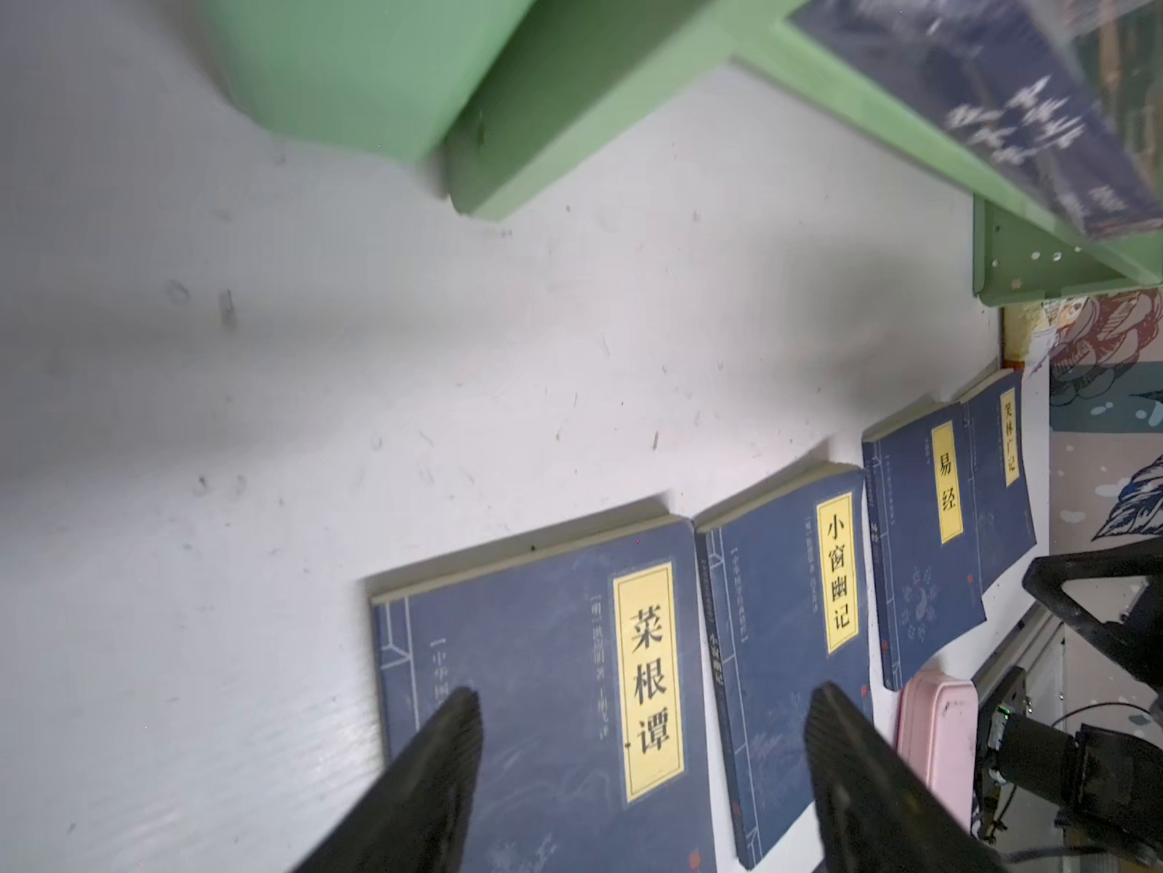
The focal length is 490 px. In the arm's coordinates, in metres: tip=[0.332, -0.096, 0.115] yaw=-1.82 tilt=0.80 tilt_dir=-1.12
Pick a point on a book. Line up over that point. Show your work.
Book: pixel (779, 547)
Spot straight below the gripper: (465, 588)
Gap right in the picture ≈ 0.174 m
Gap up in the picture ≈ -0.009 m (measured parallel to the ground, though from here the point appears above the landing spot)
Picture right, in the arm's axes = (cos(yaw), sin(yaw)) = (cos(-1.82), sin(-1.82)) = (-0.247, -0.969)
Picture up, in the arm's axes = (-sin(yaw), cos(yaw)) = (0.969, -0.247)
Move = gap right · picture right + gap up · picture up = 0.174 · (-0.247, -0.969) + (-0.009) · (0.969, -0.247) = (-0.052, -0.166) m
Goal = tip + move = (0.332, -0.096) + (-0.052, -0.166) = (0.280, -0.262) m
Distance to move = √((-0.052)² + (-0.166)²) = 0.174 m
Lined up before moving (within 0.02 m)? 0.174 ≥ 0.02, so no
